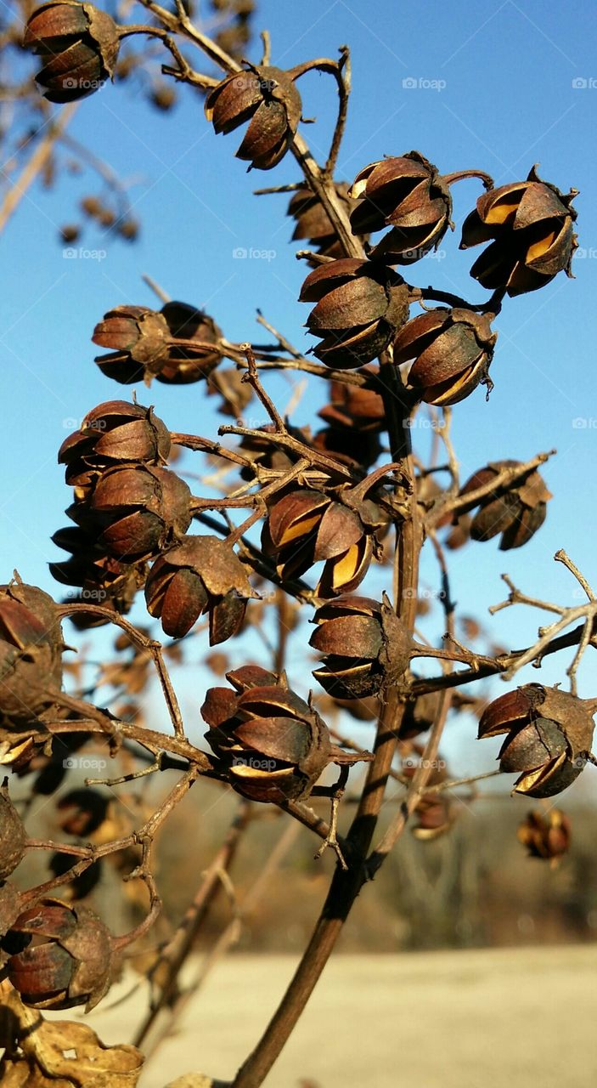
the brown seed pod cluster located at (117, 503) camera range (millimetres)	158
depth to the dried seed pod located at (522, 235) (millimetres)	162
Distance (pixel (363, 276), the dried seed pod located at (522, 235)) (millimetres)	16
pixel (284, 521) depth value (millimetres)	160
